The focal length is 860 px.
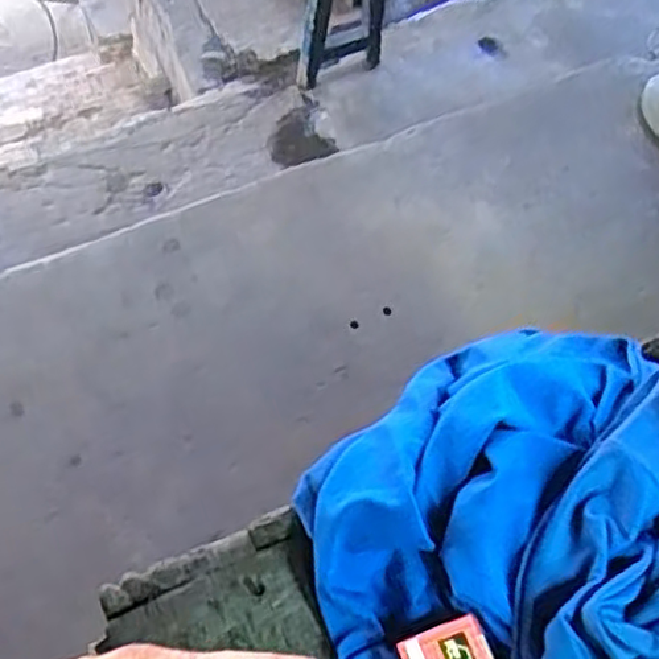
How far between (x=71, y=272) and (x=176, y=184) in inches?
20.61

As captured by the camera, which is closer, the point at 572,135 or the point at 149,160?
the point at 572,135

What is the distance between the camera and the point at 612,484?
1.553 ft

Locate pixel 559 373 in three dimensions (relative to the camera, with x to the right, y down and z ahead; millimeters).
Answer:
(134, 25, 521)

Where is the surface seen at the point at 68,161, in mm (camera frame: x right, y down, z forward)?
(-639, -410, 2030)

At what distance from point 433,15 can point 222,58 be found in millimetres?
625

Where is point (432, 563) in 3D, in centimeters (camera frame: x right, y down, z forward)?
(5.4, 12.6, 47.5)

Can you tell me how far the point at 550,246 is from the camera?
162.4 centimetres

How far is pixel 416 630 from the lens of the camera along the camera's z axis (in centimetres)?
46.1

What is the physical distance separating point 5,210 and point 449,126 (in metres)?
1.025

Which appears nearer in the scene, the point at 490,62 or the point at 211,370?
the point at 211,370

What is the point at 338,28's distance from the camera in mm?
2292

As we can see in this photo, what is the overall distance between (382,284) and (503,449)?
44.52 inches

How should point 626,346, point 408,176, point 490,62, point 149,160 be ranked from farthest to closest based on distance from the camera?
point 490,62, point 149,160, point 408,176, point 626,346

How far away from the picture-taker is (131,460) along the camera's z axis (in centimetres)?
142.7

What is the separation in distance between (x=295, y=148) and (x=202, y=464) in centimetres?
92.9

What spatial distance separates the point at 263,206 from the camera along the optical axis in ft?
5.534

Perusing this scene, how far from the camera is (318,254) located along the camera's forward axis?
1641 millimetres

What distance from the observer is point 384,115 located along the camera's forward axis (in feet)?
7.483

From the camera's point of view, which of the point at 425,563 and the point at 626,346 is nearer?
the point at 425,563

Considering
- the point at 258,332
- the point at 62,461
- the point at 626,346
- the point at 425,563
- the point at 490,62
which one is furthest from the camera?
the point at 490,62

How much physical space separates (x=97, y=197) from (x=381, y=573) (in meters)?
1.676

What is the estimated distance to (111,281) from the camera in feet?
5.196
